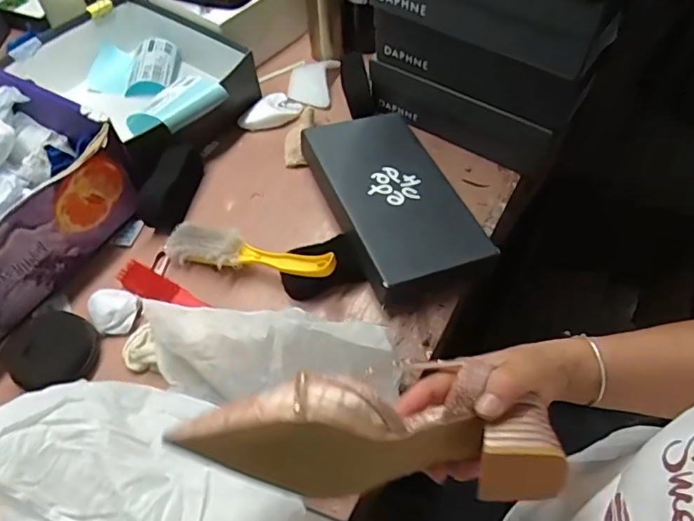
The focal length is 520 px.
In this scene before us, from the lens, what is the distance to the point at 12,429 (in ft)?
1.34

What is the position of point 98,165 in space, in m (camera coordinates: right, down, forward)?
(-0.304, -0.116, 0.660)

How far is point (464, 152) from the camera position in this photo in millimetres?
799

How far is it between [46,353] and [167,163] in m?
0.28

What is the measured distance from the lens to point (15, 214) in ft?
1.92

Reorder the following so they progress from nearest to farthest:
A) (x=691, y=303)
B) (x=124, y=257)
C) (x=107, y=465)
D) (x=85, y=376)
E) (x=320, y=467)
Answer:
(x=320, y=467)
(x=107, y=465)
(x=85, y=376)
(x=124, y=257)
(x=691, y=303)

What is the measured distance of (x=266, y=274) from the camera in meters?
0.69

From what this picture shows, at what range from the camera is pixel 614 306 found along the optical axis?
1.31m

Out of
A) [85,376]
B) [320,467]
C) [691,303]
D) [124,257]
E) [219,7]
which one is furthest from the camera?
[691,303]

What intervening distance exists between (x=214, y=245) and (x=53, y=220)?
184 mm

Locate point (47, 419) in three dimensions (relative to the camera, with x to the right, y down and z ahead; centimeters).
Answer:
(-23.5, 12.5, 42.5)

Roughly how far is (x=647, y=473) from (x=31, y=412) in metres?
0.44

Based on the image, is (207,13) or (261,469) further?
(207,13)

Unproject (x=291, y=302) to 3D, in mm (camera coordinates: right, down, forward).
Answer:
(-70, 53, 672)

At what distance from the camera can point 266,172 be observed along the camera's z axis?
2.563ft

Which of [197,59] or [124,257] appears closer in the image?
[124,257]

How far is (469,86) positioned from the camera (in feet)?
2.30

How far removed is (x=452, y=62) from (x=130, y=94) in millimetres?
529

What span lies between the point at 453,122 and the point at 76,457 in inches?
25.04

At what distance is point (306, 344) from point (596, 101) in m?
0.79

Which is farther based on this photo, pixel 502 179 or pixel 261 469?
pixel 502 179

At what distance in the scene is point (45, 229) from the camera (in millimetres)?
625

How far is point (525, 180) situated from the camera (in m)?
0.77
